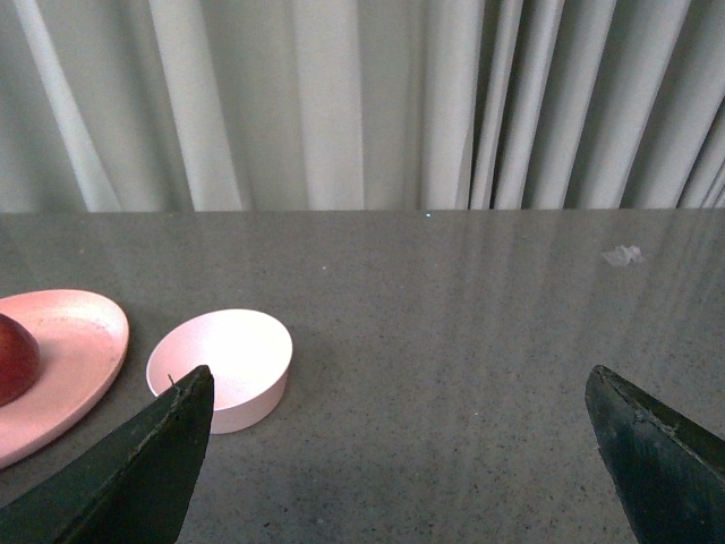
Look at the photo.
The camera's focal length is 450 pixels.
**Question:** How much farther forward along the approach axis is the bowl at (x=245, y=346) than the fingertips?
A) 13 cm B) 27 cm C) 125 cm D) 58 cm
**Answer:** B

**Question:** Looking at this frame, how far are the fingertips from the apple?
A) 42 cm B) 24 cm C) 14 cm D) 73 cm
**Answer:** A

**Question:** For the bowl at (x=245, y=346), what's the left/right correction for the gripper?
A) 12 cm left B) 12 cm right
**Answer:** A

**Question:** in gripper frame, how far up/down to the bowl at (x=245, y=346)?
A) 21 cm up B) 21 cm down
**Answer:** B

